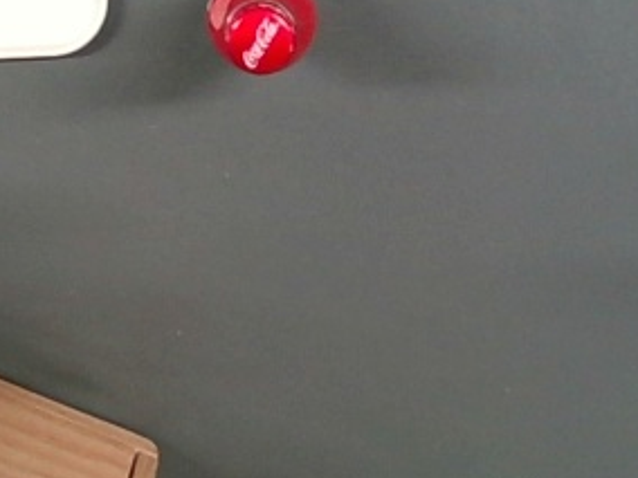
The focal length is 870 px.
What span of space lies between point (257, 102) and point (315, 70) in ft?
0.132

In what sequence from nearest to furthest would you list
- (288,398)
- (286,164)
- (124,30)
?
(124,30), (286,164), (288,398)

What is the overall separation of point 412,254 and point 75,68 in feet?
0.793

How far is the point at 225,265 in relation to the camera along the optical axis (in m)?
0.560

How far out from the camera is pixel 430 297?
1.900 ft

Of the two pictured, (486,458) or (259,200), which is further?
(486,458)

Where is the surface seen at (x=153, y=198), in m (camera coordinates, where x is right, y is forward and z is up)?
(-0.104, 0.540, 0.026)

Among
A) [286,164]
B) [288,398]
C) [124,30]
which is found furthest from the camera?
[288,398]

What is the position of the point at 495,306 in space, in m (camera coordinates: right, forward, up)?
(0.117, 0.585, -0.045)

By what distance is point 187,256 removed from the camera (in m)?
0.555

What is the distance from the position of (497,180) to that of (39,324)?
0.311 meters

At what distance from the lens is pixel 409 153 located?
54.3cm

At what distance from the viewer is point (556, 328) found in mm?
595

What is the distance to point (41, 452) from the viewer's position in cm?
52.4

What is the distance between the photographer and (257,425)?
0.602 m

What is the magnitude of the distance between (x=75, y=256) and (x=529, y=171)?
0.964 ft

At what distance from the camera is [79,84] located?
0.511 meters

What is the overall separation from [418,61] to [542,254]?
15.4cm

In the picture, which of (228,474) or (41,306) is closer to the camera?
(41,306)

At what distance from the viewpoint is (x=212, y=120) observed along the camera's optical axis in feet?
1.724

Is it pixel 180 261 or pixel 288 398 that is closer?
pixel 180 261

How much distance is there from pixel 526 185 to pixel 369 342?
14.6 centimetres

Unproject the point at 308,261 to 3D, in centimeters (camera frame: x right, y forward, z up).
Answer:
(-0.7, 56.3, -1.4)
